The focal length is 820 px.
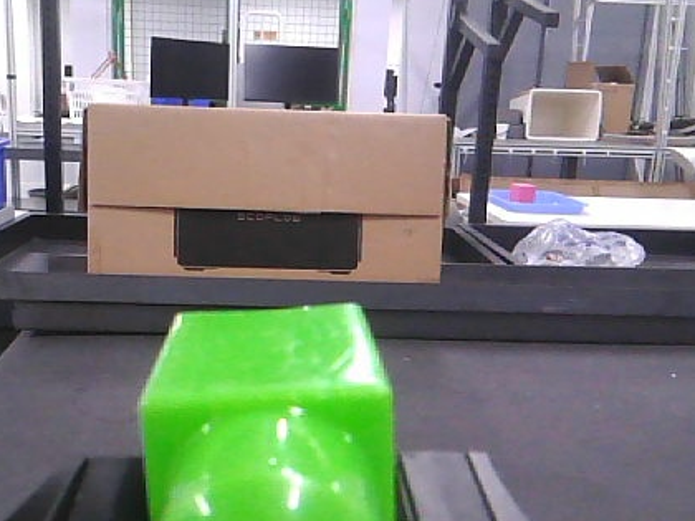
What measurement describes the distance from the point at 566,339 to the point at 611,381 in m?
0.13

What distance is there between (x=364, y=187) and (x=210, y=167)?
0.19 meters

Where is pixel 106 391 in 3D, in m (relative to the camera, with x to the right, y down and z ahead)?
(-0.250, 0.136, 0.828)

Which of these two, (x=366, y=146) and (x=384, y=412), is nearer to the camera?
(x=384, y=412)

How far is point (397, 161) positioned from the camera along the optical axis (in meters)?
1.03

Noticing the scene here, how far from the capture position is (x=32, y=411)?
2.524 feet

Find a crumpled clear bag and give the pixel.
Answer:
(576, 243)

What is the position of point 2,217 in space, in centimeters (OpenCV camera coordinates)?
(-77.2, -9.7, 177.0)

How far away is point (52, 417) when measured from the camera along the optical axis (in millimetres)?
758

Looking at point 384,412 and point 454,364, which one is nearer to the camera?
point 384,412

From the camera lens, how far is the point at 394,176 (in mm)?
1034

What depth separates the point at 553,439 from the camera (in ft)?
2.60

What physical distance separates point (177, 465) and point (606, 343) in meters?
1.06

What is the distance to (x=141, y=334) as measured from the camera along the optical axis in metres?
1.00

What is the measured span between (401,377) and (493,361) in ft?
0.46

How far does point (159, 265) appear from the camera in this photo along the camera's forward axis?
3.300 feet

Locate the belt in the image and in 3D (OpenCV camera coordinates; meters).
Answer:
[646, 463], at (0.263, 0.181, 0.758)

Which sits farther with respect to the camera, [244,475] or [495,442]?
[495,442]

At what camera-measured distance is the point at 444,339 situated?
1060 millimetres
